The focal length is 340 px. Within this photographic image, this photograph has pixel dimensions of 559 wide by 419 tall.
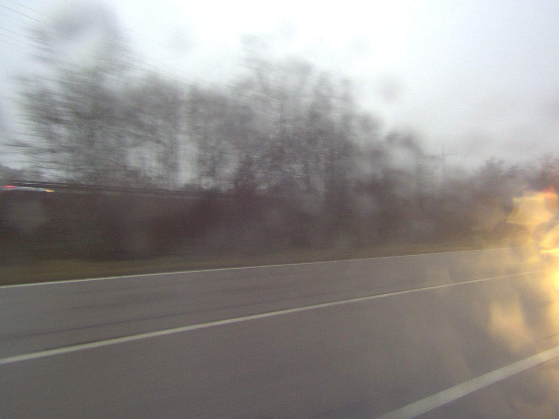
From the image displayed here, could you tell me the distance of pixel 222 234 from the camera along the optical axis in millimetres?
15000

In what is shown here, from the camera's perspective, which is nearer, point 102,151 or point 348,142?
point 102,151

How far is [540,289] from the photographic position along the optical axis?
7.16 meters

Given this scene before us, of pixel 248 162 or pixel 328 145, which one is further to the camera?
pixel 328 145

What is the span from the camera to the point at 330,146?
27.4 metres

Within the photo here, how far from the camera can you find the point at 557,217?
109ft

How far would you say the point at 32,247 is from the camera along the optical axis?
10854mm

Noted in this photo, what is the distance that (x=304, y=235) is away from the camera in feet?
55.2

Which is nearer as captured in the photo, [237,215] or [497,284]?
[497,284]

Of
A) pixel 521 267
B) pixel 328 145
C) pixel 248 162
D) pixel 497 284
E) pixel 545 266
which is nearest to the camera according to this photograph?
pixel 497 284

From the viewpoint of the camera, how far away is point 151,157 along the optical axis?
110 feet

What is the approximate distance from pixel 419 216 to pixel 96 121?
21103 mm

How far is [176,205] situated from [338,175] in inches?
650

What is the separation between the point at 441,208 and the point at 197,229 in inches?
687

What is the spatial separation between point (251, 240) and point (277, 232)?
172cm

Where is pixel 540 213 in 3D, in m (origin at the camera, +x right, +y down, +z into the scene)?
(24.87, 0.40, 33.64)

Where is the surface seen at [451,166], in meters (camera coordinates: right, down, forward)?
(15.92, -3.81, 32.40)

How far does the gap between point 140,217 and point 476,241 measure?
1630 centimetres

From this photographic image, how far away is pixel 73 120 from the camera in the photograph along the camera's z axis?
18.9m

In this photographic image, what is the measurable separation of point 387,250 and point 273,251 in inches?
189

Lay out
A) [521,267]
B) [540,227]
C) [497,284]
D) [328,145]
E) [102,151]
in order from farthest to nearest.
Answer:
[540,227]
[328,145]
[102,151]
[521,267]
[497,284]

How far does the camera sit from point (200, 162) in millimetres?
29794

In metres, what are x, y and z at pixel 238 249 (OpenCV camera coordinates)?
(-1.55, 1.46, 12.85)
